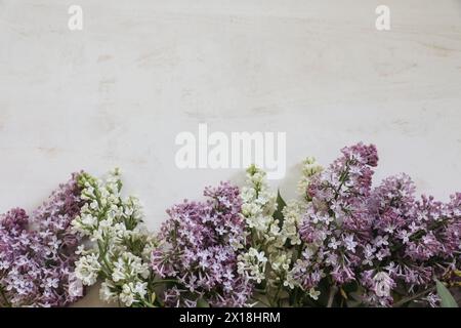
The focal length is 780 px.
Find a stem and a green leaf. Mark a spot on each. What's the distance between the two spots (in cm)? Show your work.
Stem: at (413, 297), depth ≈ 92.0 cm
Green leaf: at (280, 209), depth ≈ 96.7 cm
Gap across the image ≈ 18.4 cm
Depth gap = 96.7 − 92.0 = 4.7 cm
Distance = √(gap across the image² + depth gap²) = √(18.4² + 4.7²) = 19.0 cm
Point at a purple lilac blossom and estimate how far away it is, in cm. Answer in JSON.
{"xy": [204, 251], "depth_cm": 90.5}
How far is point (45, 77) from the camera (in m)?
1.000
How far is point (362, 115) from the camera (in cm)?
99.8
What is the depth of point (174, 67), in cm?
100.1
